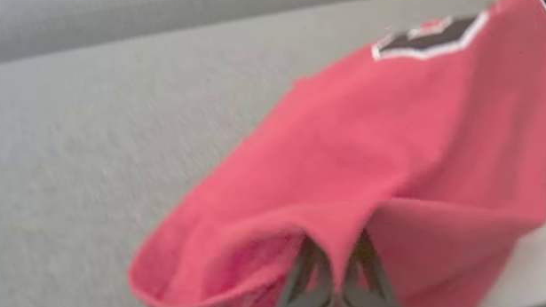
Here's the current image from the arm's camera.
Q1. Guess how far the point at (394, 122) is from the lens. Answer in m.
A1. Roughly 0.140m.

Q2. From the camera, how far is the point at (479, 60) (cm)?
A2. Roughly 14.8cm.

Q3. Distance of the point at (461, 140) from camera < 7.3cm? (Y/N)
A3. N.

